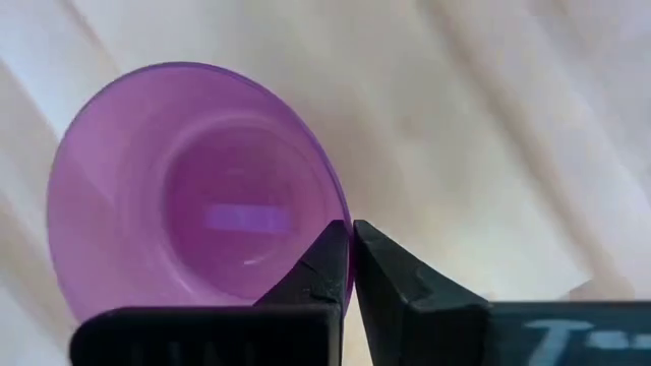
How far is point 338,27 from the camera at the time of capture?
0.488 ft

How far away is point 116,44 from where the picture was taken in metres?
0.155

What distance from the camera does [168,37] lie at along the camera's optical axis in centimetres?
15.4

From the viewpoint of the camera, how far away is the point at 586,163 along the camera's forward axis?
0.489ft

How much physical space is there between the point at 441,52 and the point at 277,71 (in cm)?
7.5

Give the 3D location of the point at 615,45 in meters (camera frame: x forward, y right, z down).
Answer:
(0.142, 0.127, -0.059)

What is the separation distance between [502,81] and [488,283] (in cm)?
9.4

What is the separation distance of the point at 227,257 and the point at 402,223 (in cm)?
8.1

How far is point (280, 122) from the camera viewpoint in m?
0.136

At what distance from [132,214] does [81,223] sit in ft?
0.060

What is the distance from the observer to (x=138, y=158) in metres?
0.134

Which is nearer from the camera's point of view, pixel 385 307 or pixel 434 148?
pixel 385 307

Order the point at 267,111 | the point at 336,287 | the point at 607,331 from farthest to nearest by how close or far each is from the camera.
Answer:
the point at 267,111
the point at 336,287
the point at 607,331

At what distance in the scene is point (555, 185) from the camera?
0.495 feet

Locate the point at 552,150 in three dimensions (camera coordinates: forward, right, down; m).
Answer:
(0.149, 0.105, -0.014)

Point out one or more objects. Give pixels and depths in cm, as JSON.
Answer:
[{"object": "translucent purple bowl", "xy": [194, 204], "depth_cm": 14.2}]

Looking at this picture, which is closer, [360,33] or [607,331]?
[607,331]

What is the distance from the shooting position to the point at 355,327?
0.165 meters
